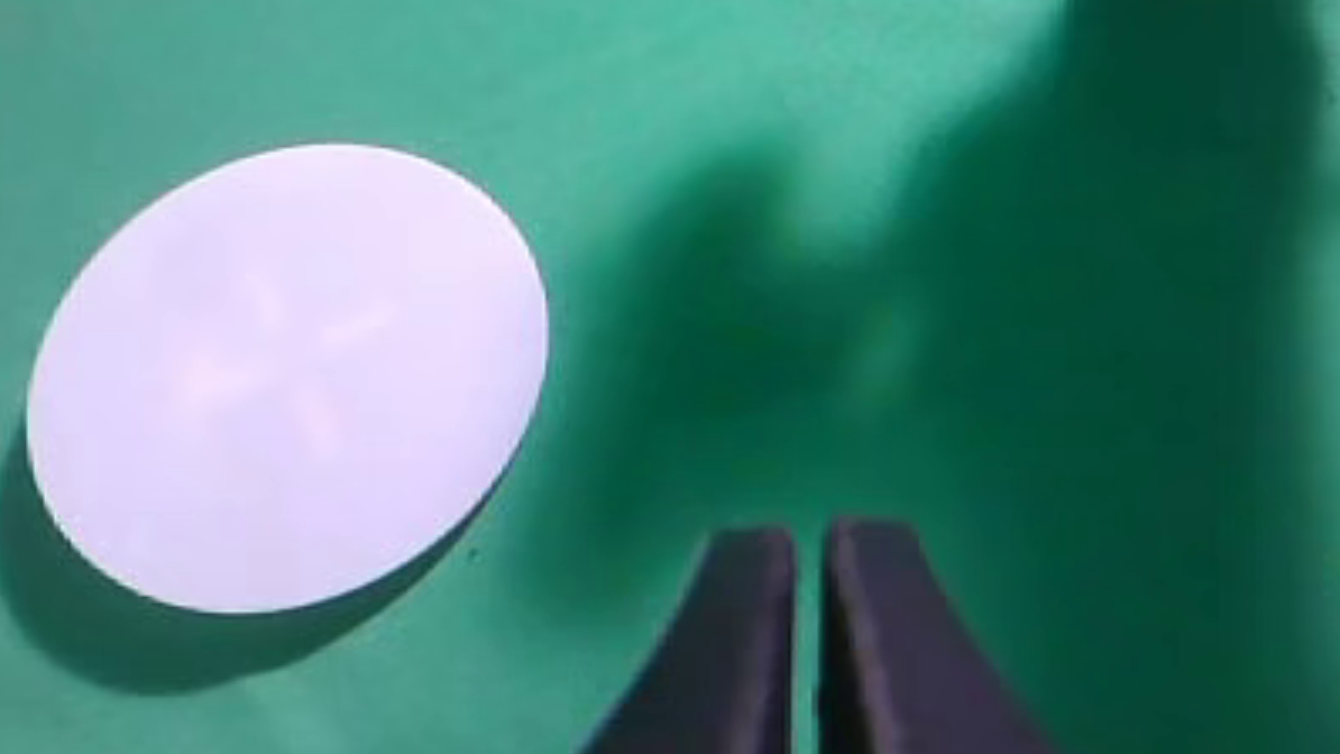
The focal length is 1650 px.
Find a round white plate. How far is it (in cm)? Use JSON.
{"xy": [287, 382], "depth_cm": 38.1}
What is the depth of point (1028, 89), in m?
0.387
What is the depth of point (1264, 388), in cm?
33.8
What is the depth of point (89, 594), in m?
0.370
